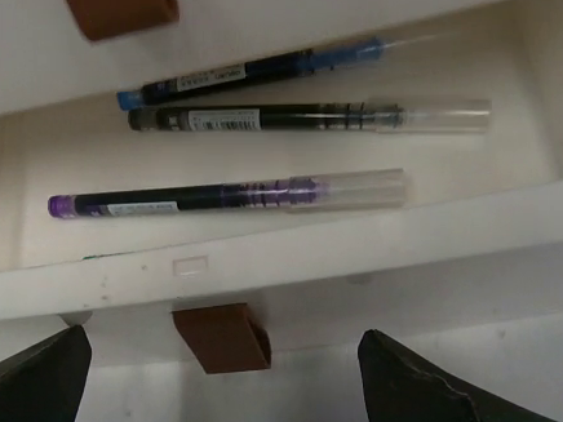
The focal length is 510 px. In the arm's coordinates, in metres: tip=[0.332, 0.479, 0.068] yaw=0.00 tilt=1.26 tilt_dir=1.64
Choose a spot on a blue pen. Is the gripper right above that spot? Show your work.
Blue pen: at (302, 63)
Where the gripper would land: (223, 341)
Gap right in the picture ≈ 0.026 m
Gap up in the picture ≈ 0.119 m
Picture right, in the arm's axes = (cos(yaw), sin(yaw)) = (cos(0.00), sin(0.00)) = (1.000, 0.000)
Picture up, in the arm's axes = (-sin(yaw), cos(yaw)) = (0.000, 1.000)
Move = gap right * picture right + gap up * picture up = 0.026 * (1.000, 0.000) + 0.119 * (0.000, 1.000) = (0.026, 0.119) m
Target = tip + move = (0.332, 0.479) + (0.026, 0.119) = (0.358, 0.598) m
Distance to move = sqrt(0.026^2 + 0.119^2) = 0.122 m
Lined up (within 0.02 m)? 0.122 >= 0.02, so no
